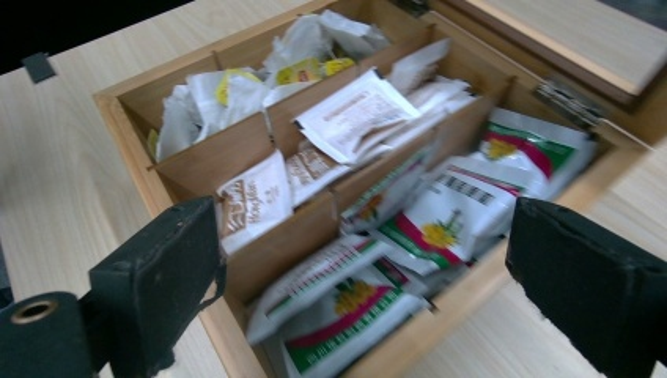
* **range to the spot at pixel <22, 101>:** 324 millimetres
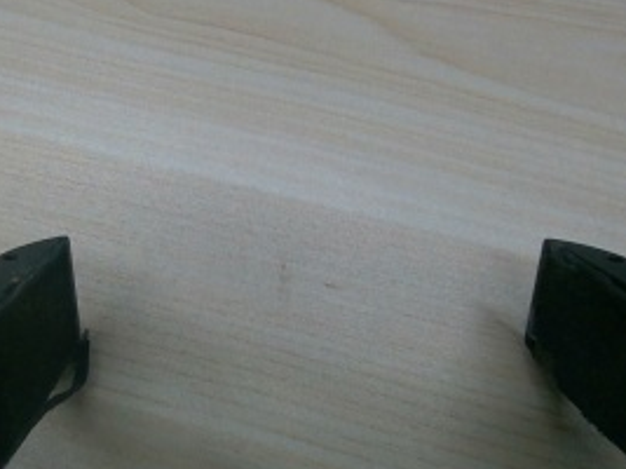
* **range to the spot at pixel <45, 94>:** 125 millimetres
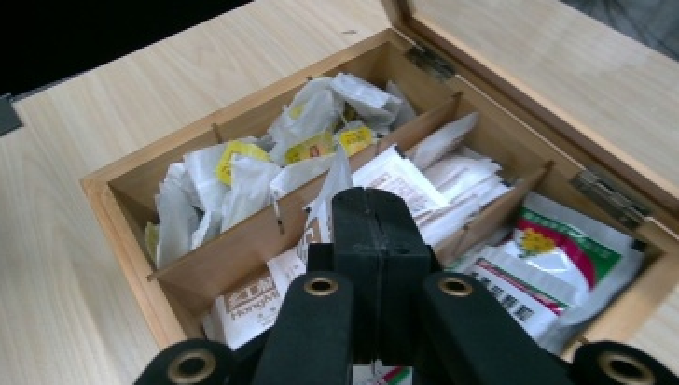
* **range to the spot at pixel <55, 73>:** 541 millimetres
